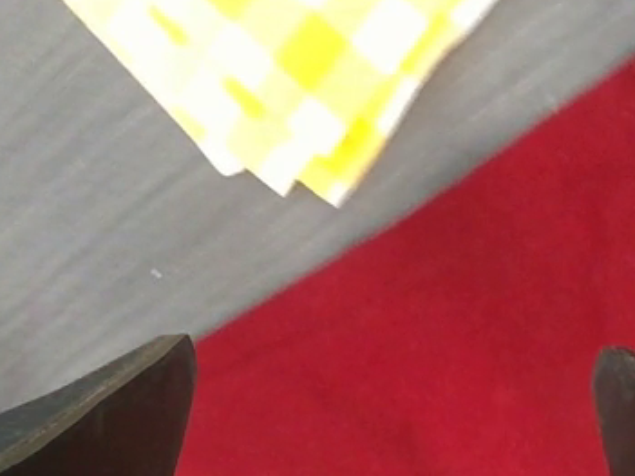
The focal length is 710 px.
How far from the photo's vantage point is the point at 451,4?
272 millimetres

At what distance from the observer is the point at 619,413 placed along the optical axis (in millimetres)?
125

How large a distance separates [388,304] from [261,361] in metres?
0.065

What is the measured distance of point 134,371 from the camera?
0.124 metres

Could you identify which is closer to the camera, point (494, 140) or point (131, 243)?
point (494, 140)

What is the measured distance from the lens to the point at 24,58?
0.363 metres

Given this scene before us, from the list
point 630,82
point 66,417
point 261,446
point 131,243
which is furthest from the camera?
point 131,243

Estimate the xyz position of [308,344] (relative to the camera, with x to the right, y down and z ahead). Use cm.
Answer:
(-0.4, 4.7, 31.1)

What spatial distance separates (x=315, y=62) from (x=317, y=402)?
14.4 centimetres

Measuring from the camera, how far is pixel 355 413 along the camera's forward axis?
0.998ft

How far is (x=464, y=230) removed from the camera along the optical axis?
0.283 metres

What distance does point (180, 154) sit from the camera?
33.3 centimetres

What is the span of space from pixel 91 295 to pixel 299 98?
144 millimetres

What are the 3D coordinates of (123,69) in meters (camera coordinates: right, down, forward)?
(-0.088, -0.077, 0.342)

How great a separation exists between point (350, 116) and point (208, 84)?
0.221 feet

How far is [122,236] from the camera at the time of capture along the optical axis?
34.7 centimetres

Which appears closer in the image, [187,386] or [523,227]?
[187,386]

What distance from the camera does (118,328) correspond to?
1.147 feet

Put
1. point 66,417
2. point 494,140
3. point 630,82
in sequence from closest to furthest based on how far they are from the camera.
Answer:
point 66,417
point 630,82
point 494,140

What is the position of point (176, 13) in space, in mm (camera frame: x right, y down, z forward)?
(-60, -97, 321)

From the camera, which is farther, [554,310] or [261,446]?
[261,446]

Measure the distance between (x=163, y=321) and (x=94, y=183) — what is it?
7.3 cm

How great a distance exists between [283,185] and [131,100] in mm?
90
